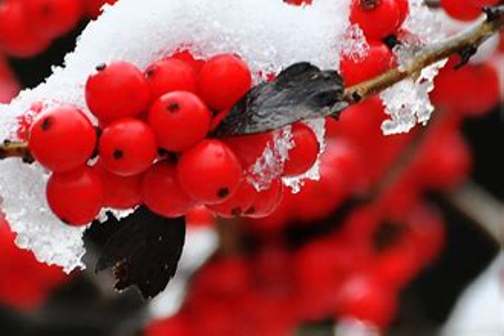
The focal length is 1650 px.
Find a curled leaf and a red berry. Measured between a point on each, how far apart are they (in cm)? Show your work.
Curled leaf: at (287, 100), depth ≈ 19.8 cm
Red berry: at (62, 138), depth ≈ 19.3 cm
Gap in the image plane ≈ 2.7 cm
Depth gap = 19.8 - 19.3 = 0.5 cm
Distance = √(gap in the image plane² + depth gap²) = √(2.7² + 0.5²) = 2.7 cm
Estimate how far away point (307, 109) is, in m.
0.195
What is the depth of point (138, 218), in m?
0.206
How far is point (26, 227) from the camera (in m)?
0.206
